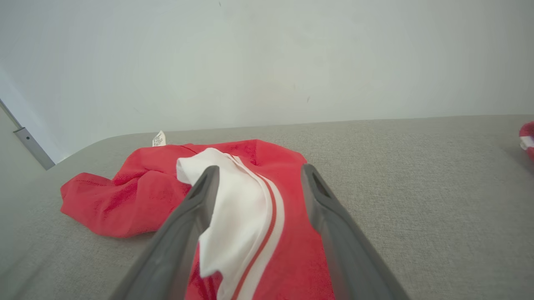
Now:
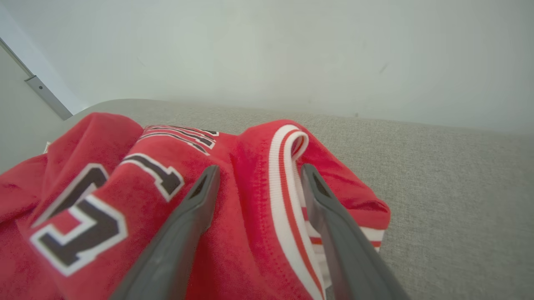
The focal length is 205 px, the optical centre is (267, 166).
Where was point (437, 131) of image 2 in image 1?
[336, 123]
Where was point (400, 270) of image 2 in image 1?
[318, 160]
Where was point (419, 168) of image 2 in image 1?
[327, 135]
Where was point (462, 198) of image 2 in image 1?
[342, 140]
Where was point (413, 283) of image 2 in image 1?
[322, 162]
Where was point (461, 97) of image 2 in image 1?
[359, 114]
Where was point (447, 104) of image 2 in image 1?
[353, 119]
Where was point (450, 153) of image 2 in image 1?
[340, 129]
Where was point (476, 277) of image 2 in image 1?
[344, 157]
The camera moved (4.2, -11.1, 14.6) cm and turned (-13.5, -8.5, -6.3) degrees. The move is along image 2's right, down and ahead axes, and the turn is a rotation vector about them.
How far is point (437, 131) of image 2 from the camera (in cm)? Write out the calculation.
Same point in image 1: (336, 123)
Lens distortion: small
Corrected for the turn = (336, 123) rotated by (13.5, 8.5, 6.3) degrees = (387, 75)
Parallax in y = 75 - 131 = -56 px
Pixels from centre = 75 - 166 = -91 px
Depth = (focal length × move down - pixels from centre × move ahead) / parallax = (205 × (-11.1) - (-91) × 14.6) / (-56) = (-2275.5 - (-1328.6)) / (-56) = -946.9 / (-56) = 16.9 cm
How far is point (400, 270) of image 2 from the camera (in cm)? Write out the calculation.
Same point in image 1: (318, 160)
Lens distortion: small
Corrected for the turn = (318, 160) rotated by (13.5, 8.5, 6.3) degrees = (357, 117)
Parallax in y = 117 - 270 = -153 px
Pixels from centre = 117 - 166 = -49 px
Depth = (focal length × move down - pixels from centre × move ahead) / parallax = (205 × (-11.1) - (-49) × 14.6) / (-153) = (-2275.5 - (-715.4)) / (-153) = -1560.1 / (-153) = 10.2 cm
